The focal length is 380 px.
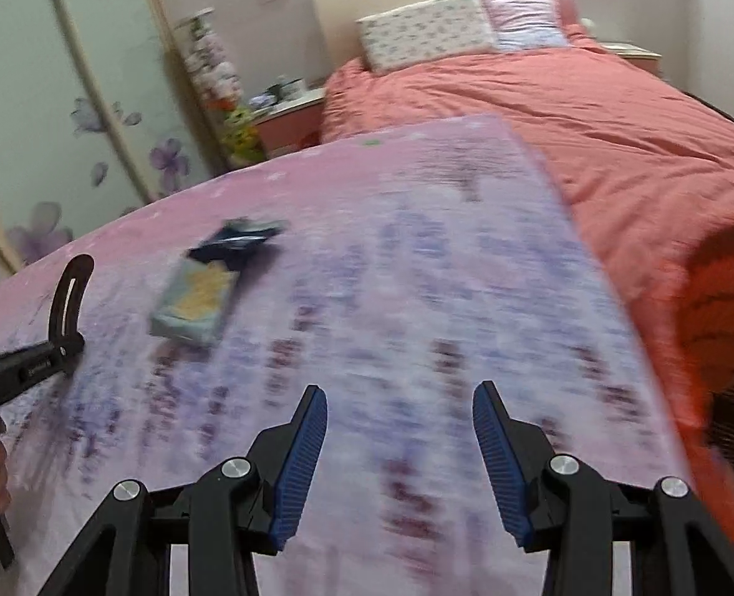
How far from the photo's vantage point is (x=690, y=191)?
0.560 metres

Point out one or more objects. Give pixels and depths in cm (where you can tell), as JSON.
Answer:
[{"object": "wrapper", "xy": [203, 292], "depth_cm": 23.6}, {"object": "coral cover", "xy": [590, 111], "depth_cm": 93.4}, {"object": "clip", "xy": [67, 298]}]

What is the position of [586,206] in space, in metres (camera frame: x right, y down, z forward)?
(0.408, -0.173, 0.622)

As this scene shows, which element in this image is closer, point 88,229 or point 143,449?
point 143,449

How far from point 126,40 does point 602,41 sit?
2766 mm

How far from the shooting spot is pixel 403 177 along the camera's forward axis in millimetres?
321

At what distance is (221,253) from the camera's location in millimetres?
253

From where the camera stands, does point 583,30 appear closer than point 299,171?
No

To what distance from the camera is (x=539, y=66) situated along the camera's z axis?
52.64 inches

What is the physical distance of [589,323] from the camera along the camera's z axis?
170mm

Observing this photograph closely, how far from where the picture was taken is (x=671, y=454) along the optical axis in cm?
11.2

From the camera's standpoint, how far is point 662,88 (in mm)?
986

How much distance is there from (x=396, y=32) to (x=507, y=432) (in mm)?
2032

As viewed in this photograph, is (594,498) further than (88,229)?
No

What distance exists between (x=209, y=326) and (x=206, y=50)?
2112mm

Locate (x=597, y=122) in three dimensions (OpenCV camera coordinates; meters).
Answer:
(0.646, -0.507, 0.868)

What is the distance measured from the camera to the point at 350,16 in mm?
1650
